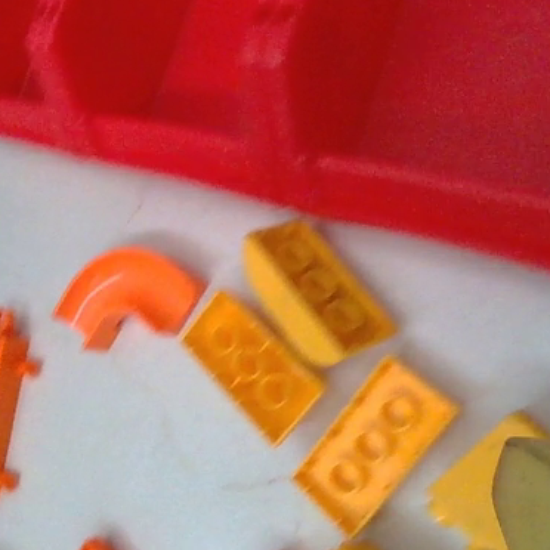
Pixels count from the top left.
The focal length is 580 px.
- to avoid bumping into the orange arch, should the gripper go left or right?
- right
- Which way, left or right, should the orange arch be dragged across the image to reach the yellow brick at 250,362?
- right
